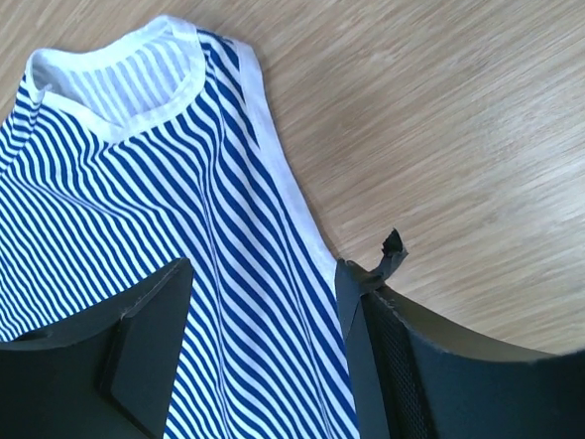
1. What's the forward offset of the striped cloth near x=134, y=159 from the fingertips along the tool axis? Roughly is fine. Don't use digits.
thirteen centimetres
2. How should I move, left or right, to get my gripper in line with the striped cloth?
left
